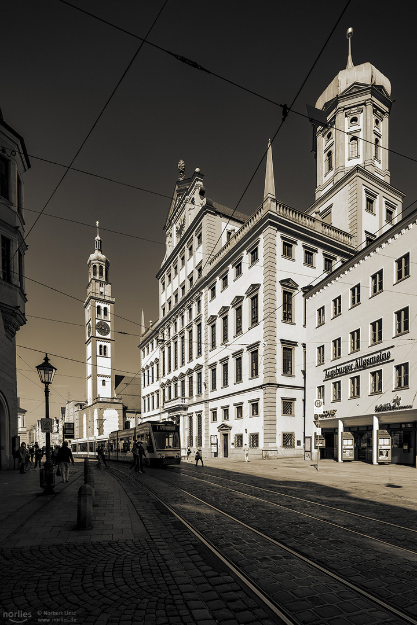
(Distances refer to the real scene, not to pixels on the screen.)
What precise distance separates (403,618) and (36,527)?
6535 mm

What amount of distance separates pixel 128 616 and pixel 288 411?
29.7 m

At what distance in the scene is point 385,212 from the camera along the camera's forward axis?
145ft

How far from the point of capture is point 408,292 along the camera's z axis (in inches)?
886

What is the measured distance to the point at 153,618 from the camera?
4.12m

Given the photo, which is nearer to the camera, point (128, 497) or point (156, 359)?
point (128, 497)

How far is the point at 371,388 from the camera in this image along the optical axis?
24875 mm

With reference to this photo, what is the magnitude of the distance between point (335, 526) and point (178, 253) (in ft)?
159

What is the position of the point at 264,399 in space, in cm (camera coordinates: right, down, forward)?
(432, 663, 3209)

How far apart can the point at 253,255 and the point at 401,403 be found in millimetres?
17762

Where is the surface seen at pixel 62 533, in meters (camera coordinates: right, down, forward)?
(-2.61, 3.94, 7.47)

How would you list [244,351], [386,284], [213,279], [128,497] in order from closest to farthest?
[128,497] < [386,284] < [244,351] < [213,279]

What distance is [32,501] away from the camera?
11.3 meters

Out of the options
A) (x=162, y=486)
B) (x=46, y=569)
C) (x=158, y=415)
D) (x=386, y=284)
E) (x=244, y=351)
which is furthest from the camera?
(x=158, y=415)

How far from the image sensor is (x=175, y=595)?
15.4ft

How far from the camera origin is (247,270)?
36250 mm

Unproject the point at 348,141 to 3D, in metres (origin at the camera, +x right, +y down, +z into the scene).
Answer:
(14.62, -17.82, 43.62)

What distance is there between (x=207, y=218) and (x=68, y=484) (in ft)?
109

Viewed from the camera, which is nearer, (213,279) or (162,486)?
(162,486)

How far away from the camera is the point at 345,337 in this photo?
28.0m

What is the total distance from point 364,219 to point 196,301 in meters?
19.6

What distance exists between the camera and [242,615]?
4.21 m

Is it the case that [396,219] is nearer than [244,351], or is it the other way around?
[244,351]
